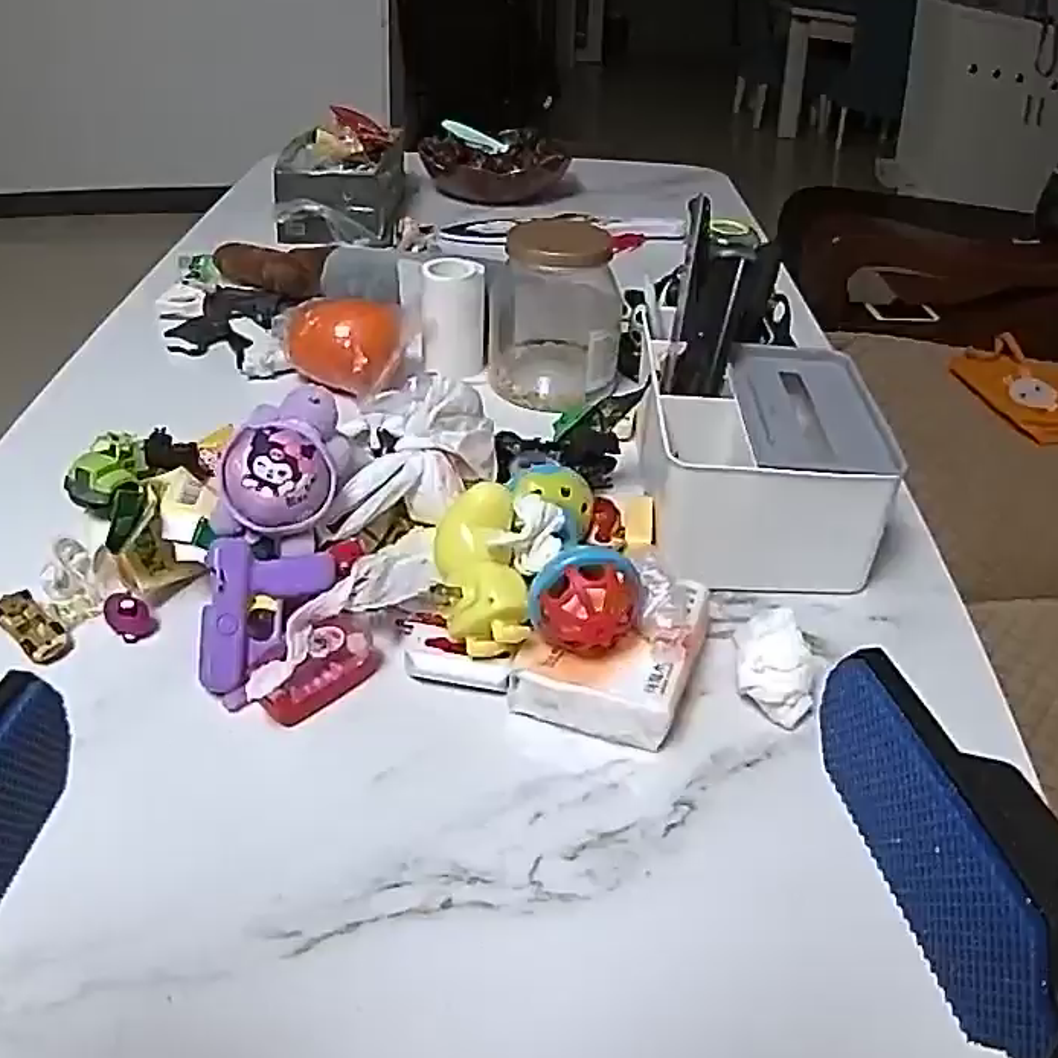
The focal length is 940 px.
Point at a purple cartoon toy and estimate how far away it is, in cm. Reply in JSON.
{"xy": [270, 494], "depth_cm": 56.8}
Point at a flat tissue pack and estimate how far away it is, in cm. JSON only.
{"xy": [613, 677], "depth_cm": 50.4}
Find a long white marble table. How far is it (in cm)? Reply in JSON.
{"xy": [377, 898], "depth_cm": 42.2}
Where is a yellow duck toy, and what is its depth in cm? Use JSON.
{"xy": [484, 563], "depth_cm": 54.0}
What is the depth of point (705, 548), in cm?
60.1
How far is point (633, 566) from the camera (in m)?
0.516
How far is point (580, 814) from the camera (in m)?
0.469
